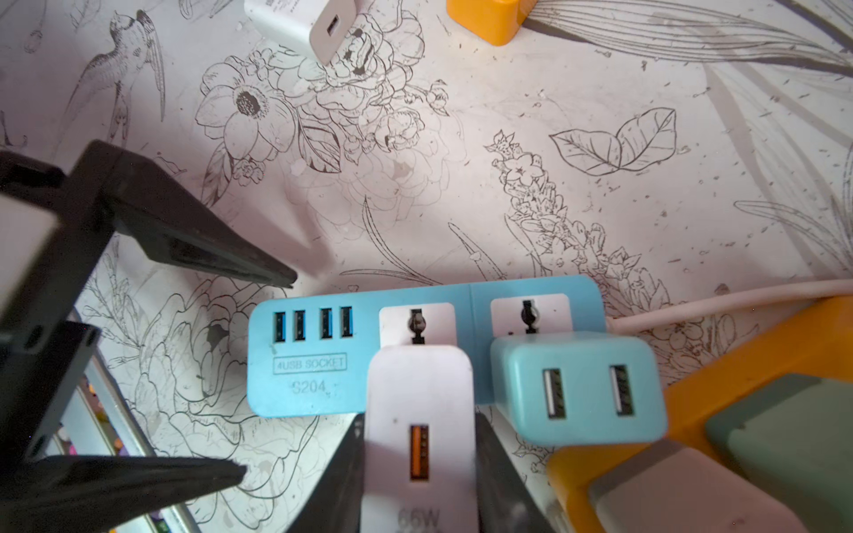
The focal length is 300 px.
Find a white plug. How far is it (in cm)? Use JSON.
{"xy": [419, 496], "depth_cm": 7.2}
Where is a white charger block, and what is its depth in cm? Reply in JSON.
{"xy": [309, 26], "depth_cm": 18.9}
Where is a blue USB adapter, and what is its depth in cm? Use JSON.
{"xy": [315, 337], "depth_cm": 12.2}
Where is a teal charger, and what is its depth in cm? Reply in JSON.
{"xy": [579, 393], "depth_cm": 8.1}
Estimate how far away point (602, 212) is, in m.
0.16
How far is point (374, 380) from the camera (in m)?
0.08
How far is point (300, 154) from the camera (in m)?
0.20
